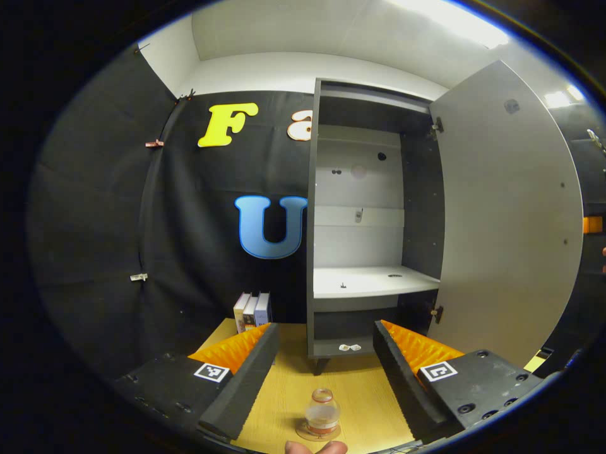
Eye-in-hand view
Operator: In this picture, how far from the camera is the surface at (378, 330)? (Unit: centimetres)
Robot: 12.1
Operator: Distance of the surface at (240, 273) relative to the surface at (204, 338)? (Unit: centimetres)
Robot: 53.0
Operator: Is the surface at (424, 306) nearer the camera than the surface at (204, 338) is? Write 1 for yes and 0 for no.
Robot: 1
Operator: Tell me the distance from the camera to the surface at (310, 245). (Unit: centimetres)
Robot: 42.0
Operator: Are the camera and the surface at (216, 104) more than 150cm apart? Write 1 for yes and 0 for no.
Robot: 0
